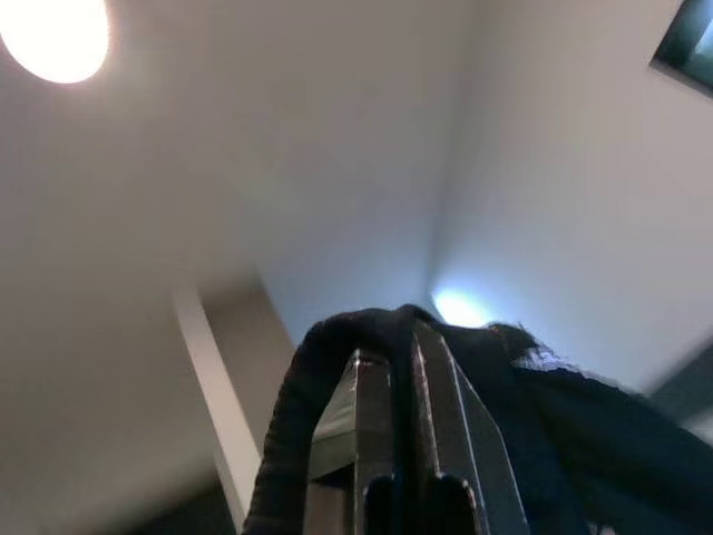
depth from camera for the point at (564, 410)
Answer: 104 mm.
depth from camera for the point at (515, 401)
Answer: 98 mm.
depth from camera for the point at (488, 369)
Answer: 106 mm.
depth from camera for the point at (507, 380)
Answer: 104 mm.
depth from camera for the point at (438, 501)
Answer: 63 mm.
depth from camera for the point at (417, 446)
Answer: 71 mm.
